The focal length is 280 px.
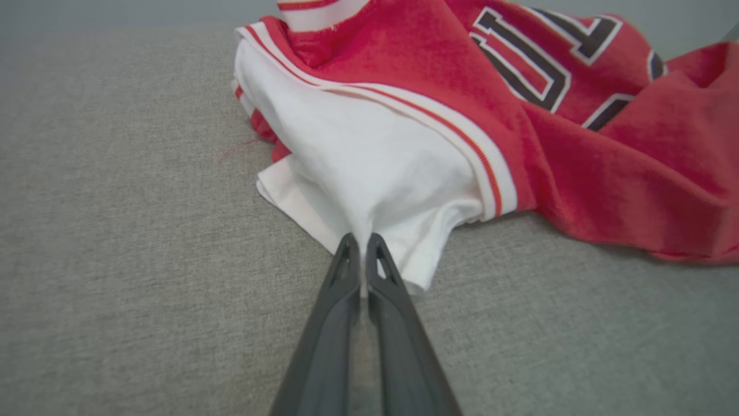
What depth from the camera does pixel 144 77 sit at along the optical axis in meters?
0.179

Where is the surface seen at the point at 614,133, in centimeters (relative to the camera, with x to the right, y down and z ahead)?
(10.9, -3.8, 12.2)

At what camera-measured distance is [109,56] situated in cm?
19.5

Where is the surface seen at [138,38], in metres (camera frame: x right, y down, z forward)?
(-0.188, -0.147, 0.218)

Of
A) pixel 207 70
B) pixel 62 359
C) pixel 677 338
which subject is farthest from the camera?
pixel 207 70

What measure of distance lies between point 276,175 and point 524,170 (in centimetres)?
10.9

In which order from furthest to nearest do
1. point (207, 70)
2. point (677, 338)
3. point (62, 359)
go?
1. point (207, 70)
2. point (677, 338)
3. point (62, 359)

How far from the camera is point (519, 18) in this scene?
0.452 ft

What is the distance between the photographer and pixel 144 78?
0.178m

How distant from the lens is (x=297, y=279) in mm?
111

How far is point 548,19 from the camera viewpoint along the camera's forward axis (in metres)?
0.132

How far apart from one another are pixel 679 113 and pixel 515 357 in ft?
0.396

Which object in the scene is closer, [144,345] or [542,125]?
[144,345]

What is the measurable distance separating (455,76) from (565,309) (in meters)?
0.115

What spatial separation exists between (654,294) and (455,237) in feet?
0.332

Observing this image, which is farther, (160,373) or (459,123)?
(459,123)

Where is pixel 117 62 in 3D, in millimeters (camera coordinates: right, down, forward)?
(-180, -111, 190)

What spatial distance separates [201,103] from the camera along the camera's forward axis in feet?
0.542

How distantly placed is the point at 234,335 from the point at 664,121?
0.622ft

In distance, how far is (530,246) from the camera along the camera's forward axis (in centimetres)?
13.2

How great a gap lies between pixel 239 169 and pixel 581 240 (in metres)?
0.173

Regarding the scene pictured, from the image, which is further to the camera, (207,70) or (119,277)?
(207,70)

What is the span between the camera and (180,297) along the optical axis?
10.2 centimetres
